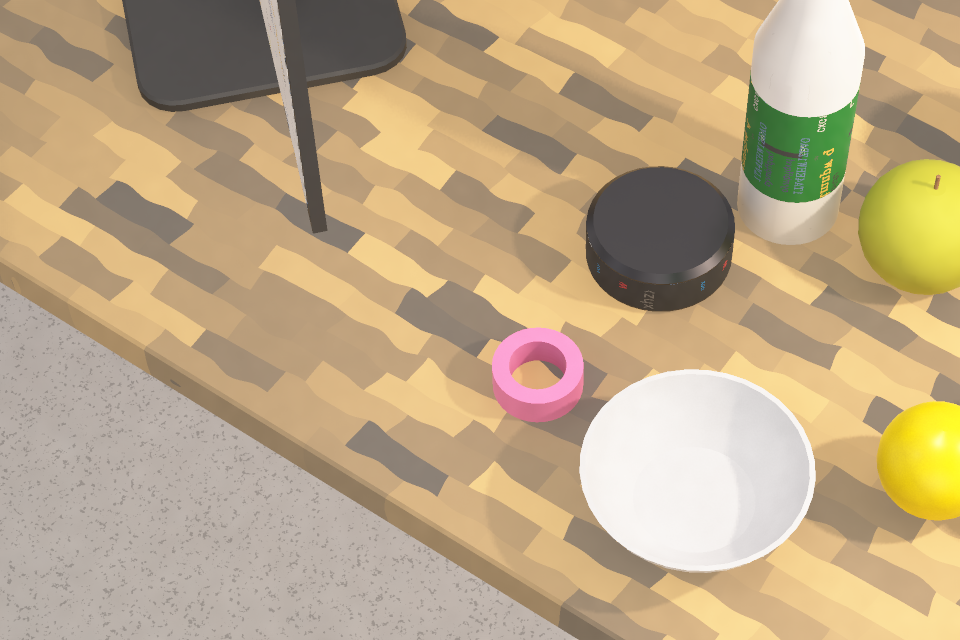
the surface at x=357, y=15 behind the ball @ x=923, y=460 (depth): 0.25 metres
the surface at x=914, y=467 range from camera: 1.15 metres
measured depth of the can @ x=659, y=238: 1.26 metres
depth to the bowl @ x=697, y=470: 1.21 metres
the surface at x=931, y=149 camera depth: 1.34 metres
